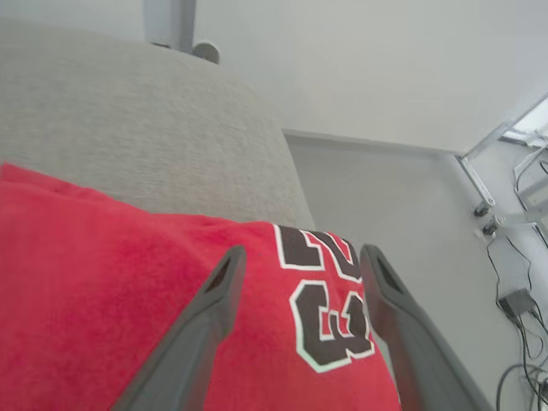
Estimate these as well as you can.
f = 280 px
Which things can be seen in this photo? A red cloth with black and white markings, a grey surface, two dark gripper fingers, a pale wall, a grey floor, a metal frame with a caster, and some cables.
Find the depth of the spot at pixel (x=169, y=190). Use cm. Leave out the unit. 21.4
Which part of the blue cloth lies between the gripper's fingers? The cloth is red rather than blue, and the part with black markings outlined in white lies between the fingers.
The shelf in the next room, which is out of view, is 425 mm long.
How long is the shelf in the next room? The shelf in the next room is 425 mm long.
Is the grey fabric counter seen at (x=101, y=115) further away from the camera than the spot at pixel (x=59, y=170)? (Y/N) Y
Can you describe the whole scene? A gripper with two dark fingers is over a piece of cloth beside a grey surface with a rounded corner. Beyond it are a plain pale wall and a grey floor. At the right edge, there are parts of a metal frame with a caster and a tangle of dark cables.
